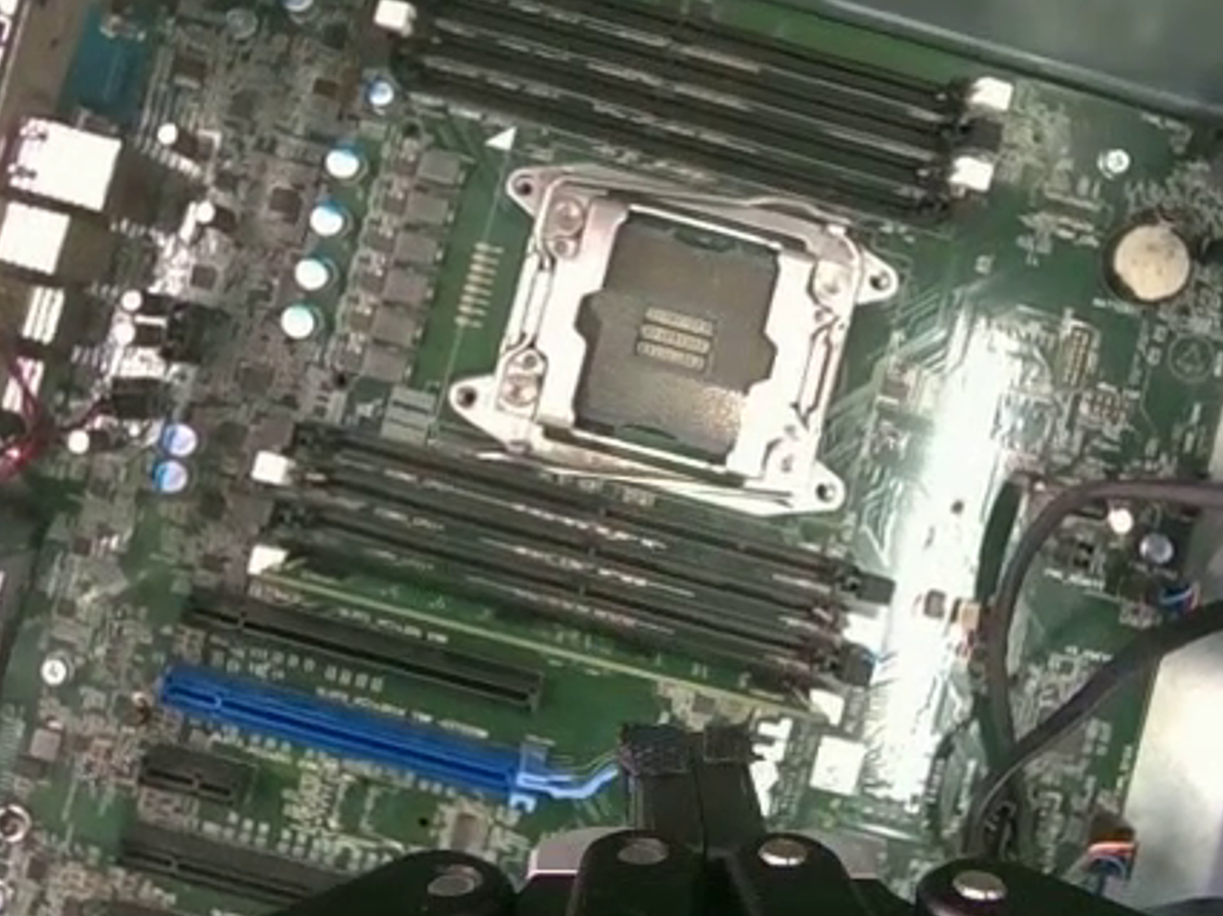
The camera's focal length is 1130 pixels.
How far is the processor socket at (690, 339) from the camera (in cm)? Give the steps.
Real span ≈ 8.4 cm
Edge pixels: (514, 302), (836, 370)
Apparent span = √((836 - 514)² + (370 - 302)²) = 329 px
Depth = focal length × real span / apparent span = 1130 × 8.4 / 329 = 28.9 cm
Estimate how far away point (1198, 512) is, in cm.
29.4
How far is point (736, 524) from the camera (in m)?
0.291
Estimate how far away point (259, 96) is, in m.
0.293
